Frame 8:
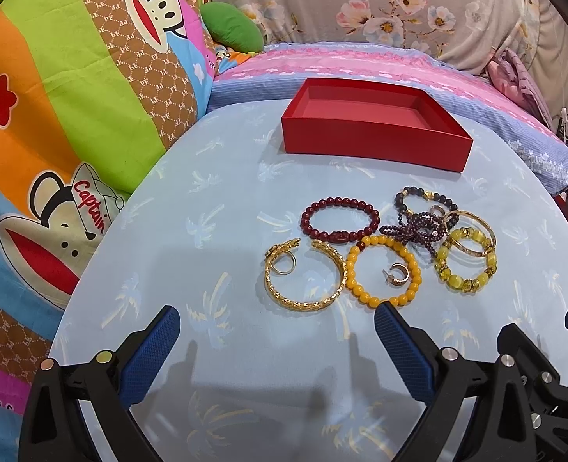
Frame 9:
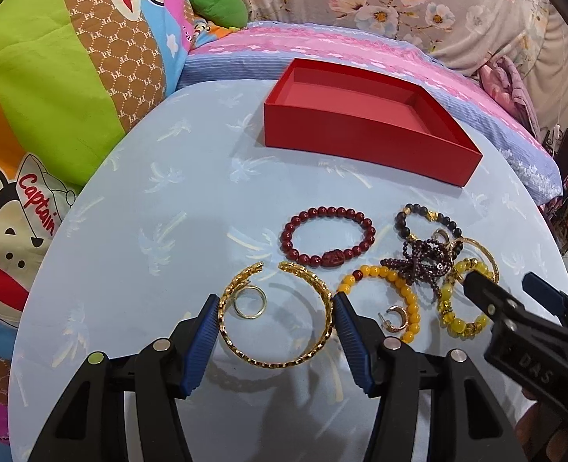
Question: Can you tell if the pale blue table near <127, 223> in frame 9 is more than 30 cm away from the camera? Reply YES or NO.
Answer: NO.

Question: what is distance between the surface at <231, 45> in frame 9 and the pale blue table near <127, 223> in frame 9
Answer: 54.1 cm.

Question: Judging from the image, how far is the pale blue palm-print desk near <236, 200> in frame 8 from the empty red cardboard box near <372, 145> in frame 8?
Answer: 16.7 cm.

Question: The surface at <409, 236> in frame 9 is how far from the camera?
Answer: 17.2 cm.

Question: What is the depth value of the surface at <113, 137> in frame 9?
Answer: 24.3 cm.

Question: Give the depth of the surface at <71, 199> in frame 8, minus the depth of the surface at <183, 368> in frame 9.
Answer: 15.5 cm.

